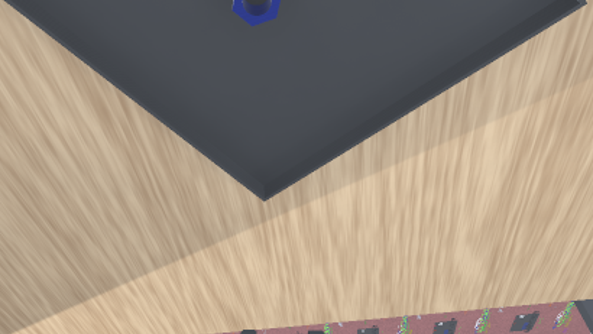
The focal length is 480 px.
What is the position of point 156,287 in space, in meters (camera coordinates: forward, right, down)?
(0.483, -0.145, 0.125)

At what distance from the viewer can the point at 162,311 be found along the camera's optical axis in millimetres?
516

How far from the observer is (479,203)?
43.1 centimetres

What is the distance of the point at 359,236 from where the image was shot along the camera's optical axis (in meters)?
0.45

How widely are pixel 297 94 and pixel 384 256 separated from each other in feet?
0.70

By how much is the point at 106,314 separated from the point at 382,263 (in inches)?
12.08

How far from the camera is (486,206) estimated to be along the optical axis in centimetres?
43.4

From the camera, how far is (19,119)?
12.95 inches

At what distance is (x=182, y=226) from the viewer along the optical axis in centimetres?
42.2

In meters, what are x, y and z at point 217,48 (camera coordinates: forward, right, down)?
(0.305, -0.050, -0.075)

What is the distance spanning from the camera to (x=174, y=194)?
1.291ft

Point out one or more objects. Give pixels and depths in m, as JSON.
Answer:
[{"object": "tray", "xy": [295, 68], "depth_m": 0.321}, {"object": "nut", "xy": [259, 10], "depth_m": 0.283}]

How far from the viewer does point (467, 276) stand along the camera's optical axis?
0.51 metres
